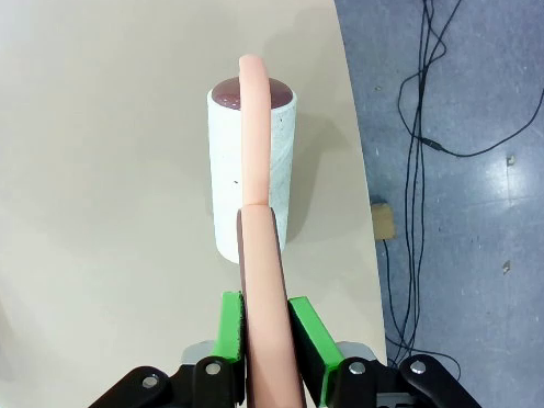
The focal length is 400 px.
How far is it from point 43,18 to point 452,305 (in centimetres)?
123.1

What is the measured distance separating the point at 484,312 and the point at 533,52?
0.797 metres

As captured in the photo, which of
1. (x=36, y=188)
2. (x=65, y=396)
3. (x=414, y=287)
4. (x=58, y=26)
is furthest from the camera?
(x=414, y=287)

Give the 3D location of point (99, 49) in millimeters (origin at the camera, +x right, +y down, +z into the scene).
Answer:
(-134, -121, 275)

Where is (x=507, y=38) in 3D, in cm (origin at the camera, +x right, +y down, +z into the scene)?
(62.5, -45.0, 86.9)

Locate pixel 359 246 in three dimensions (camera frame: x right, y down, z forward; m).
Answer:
(0.059, 0.029, 0.265)

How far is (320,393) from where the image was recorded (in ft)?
0.364

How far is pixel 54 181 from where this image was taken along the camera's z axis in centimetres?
32.0

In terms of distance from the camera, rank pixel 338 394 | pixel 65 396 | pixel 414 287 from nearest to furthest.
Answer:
pixel 338 394
pixel 65 396
pixel 414 287

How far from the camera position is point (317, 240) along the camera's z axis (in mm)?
272

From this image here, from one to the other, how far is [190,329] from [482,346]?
46.15 inches

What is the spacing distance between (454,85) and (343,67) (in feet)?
2.849

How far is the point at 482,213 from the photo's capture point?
1025 mm

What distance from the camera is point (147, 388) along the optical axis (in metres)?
0.093

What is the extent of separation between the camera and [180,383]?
102mm

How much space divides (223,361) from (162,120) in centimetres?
21.2

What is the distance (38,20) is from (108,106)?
117mm

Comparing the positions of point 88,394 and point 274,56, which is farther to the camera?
point 88,394

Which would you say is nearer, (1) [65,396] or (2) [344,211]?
(2) [344,211]

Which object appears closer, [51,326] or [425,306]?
[51,326]

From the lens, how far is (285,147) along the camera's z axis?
7.64 inches

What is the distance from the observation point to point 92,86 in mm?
284

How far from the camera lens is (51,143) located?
310 millimetres
